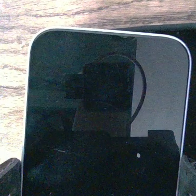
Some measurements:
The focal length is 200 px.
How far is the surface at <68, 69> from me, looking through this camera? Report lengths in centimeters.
9.0cm, roughly.
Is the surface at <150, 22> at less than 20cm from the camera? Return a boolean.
true
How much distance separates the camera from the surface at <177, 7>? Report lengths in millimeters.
Its depth is about 96mm.
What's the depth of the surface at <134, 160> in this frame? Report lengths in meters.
Depth: 0.090m.
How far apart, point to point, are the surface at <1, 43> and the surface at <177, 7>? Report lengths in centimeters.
The distance is about 12.7cm.
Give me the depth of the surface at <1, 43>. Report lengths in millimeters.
The camera is 155mm from the surface at <1, 43>.
